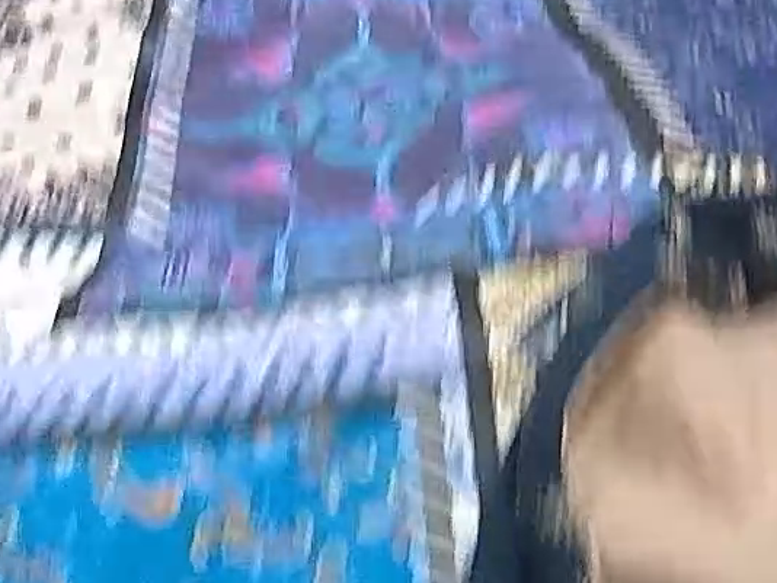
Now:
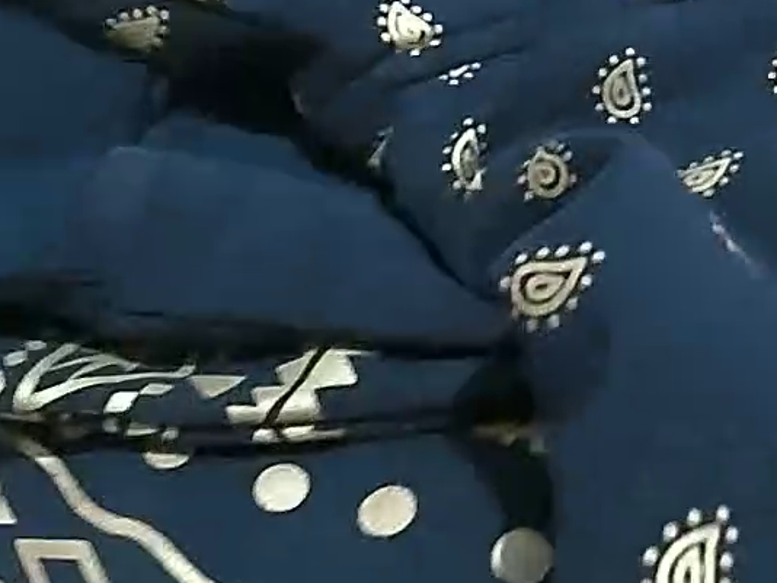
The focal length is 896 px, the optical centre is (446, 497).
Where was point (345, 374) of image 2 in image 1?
out of view
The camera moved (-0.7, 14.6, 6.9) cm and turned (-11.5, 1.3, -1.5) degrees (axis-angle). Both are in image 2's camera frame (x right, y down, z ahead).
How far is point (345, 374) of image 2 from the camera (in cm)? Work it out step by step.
Match in image 1: out of view, so can't triangulate
Depth ≈ 11.1 cm
